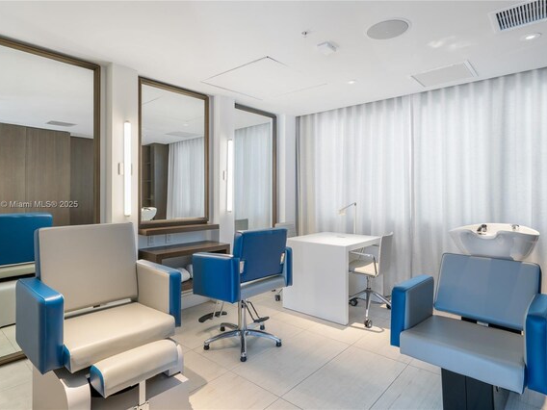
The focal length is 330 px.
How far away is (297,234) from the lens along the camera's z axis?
16.5 ft

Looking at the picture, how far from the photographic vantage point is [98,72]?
2917 mm

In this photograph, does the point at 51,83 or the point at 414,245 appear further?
the point at 414,245

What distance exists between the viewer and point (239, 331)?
2.70 m

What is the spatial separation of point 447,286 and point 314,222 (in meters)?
2.68

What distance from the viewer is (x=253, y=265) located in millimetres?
2514

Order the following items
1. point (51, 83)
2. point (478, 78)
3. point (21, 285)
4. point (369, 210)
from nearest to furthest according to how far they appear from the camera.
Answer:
1. point (21, 285)
2. point (51, 83)
3. point (478, 78)
4. point (369, 210)

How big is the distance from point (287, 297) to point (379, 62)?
8.17 ft

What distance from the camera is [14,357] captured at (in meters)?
2.41

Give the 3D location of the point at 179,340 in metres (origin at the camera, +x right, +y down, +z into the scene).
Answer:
(-0.80, 1.16, 2.81)

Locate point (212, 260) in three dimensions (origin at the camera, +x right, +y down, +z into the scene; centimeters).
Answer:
(-46, 42, 250)

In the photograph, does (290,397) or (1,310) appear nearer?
(290,397)

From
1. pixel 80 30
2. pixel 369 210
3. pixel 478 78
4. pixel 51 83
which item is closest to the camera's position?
pixel 80 30

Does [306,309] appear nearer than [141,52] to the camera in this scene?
No

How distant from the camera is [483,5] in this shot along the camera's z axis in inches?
81.8

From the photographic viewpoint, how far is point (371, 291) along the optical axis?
352cm

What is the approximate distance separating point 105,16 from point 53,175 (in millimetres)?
1323

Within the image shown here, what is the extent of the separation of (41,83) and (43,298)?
200 cm

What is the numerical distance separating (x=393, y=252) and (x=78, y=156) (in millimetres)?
3445

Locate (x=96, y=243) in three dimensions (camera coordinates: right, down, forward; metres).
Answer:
(-1.15, 0.25, 2.13)

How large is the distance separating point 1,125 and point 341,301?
10.4 ft

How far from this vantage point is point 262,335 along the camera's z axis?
107 inches

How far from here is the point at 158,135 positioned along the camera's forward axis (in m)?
3.39
